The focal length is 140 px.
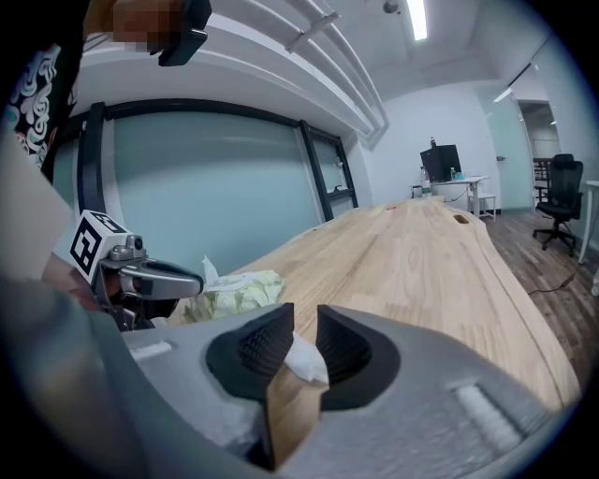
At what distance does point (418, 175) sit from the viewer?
2.231 metres

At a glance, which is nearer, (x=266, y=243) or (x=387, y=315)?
(x=387, y=315)

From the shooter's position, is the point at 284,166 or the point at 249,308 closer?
the point at 249,308

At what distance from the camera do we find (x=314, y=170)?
144.6cm

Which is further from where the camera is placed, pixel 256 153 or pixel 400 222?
pixel 256 153

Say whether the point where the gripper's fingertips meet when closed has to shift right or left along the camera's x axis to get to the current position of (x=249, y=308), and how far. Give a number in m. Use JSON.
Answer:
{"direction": "left", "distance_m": 0.070}

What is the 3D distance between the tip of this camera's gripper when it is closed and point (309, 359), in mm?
93

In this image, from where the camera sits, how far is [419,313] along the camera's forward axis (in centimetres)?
13.6

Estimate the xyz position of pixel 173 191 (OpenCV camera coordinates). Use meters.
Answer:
(-0.712, -0.243, 0.609)

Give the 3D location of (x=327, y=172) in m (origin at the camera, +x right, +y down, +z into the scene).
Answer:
(0.334, -0.836, 1.790)

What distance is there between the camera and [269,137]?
1109 mm

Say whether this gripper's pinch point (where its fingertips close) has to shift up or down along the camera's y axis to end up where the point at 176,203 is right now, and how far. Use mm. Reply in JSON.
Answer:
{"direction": "up", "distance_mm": 228}

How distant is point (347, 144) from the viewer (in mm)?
1988

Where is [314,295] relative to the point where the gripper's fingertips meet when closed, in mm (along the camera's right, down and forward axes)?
(31, 58, 143)

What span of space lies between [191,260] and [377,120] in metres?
3.351

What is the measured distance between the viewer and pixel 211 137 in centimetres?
74.7

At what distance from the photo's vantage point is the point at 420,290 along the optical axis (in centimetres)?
17.0

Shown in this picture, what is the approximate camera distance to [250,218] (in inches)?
38.12

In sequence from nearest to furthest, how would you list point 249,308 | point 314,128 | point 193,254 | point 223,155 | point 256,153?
1. point 249,308
2. point 193,254
3. point 223,155
4. point 256,153
5. point 314,128

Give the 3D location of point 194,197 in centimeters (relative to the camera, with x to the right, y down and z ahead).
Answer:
(-62.8, -21.7, 69.6)

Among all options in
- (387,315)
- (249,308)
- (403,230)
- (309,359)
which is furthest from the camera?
(403,230)

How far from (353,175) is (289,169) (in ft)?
4.296

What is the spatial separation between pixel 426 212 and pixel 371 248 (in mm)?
418

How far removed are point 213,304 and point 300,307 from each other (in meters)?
0.146

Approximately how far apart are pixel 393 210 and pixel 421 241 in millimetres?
500

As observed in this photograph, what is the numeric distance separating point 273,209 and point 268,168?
1.126 ft

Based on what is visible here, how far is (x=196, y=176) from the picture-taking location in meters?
0.699
